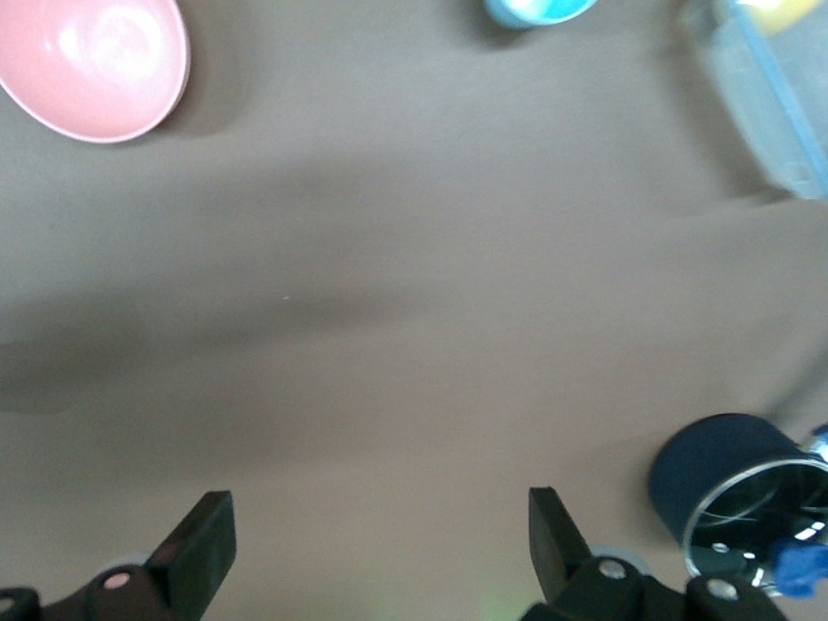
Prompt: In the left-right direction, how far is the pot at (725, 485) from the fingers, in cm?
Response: right: 29.7 centimetres

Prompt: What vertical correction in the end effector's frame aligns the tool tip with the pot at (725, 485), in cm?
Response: down: 13.3 centimetres

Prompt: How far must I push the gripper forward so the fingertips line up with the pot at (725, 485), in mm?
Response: 277 millimetres

